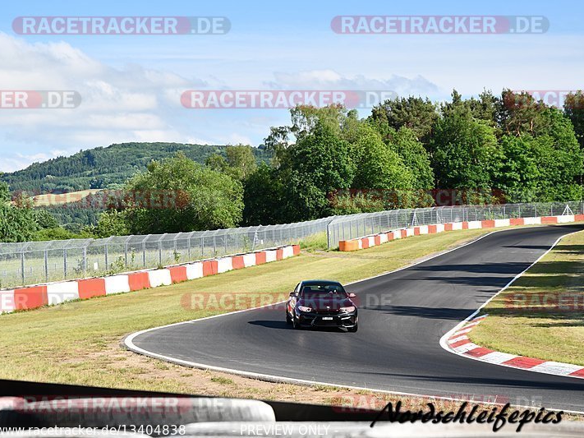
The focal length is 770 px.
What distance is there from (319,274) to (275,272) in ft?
9.93

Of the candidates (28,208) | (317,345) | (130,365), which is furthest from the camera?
(28,208)

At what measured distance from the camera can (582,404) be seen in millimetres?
10630

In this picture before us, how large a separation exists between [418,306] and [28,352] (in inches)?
517

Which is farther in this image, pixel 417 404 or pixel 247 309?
pixel 247 309

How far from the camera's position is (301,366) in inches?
560

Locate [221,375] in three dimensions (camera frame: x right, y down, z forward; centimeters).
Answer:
(-119, 265, 1304)

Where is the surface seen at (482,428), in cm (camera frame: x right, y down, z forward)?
(122, 134, 497)

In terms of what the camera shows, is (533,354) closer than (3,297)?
Yes

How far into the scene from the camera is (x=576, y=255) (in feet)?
136

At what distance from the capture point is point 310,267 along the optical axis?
41729 mm

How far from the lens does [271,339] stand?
58.8ft

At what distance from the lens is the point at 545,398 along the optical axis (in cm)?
1110

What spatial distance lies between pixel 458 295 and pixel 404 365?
47.0 feet

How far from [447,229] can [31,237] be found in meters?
38.8

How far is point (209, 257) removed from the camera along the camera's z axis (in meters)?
41.9

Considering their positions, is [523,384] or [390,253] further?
[390,253]

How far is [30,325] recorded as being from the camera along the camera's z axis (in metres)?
21.7

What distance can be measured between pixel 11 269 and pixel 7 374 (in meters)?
15.3

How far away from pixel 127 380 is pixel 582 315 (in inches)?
553

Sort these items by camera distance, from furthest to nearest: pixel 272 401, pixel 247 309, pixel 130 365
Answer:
pixel 247 309 > pixel 130 365 > pixel 272 401

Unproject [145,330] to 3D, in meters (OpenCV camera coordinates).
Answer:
(-3.74, 2.86, 19.75)

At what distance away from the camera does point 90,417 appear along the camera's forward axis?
5.95 m
